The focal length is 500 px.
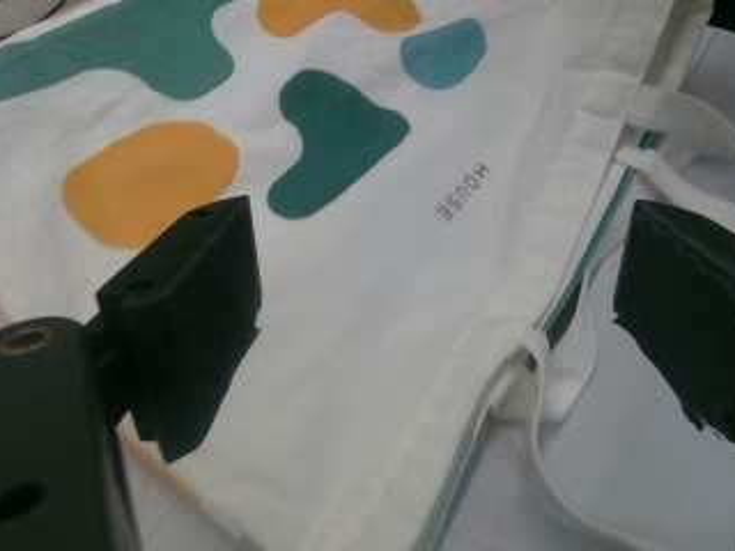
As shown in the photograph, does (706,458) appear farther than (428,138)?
No

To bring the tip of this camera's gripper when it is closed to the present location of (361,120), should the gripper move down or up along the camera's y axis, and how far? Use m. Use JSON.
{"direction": "up", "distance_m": 0.095}

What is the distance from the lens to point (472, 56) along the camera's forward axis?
350 mm

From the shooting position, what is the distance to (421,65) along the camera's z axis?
34.6 centimetres

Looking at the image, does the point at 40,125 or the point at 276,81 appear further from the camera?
the point at 276,81

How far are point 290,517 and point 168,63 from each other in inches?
11.22

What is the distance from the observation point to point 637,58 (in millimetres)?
278

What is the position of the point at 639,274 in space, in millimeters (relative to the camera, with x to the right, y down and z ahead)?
(53, 0, 93)

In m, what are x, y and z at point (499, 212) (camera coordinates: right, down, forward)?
(0.076, -0.036, 0.279)

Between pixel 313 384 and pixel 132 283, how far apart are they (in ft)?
0.50

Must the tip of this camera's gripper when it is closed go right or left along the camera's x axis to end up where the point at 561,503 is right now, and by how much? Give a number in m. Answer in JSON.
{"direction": "right", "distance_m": 0.064}

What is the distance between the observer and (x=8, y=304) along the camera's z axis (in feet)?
0.80

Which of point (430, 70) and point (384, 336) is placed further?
point (430, 70)

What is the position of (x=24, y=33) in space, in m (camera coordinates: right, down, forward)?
(-0.199, -0.141, 0.306)

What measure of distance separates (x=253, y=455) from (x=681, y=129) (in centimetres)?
28.7

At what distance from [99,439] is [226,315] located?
3.9 cm

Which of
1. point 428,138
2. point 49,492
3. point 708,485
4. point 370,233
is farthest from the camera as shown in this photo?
point 428,138

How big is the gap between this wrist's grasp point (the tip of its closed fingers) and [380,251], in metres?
0.16

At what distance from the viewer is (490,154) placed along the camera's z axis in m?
0.30

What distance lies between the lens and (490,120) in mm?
320

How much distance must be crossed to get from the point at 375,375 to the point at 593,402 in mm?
101

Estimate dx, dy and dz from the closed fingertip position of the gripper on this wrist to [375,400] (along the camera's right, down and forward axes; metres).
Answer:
(-0.009, 0.059, 0.112)

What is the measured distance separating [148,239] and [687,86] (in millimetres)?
375

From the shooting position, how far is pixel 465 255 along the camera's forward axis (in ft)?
0.86

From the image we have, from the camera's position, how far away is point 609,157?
0.27 m

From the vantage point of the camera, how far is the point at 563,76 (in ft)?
0.96

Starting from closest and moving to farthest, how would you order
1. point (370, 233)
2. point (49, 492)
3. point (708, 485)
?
point (49, 492) < point (708, 485) < point (370, 233)
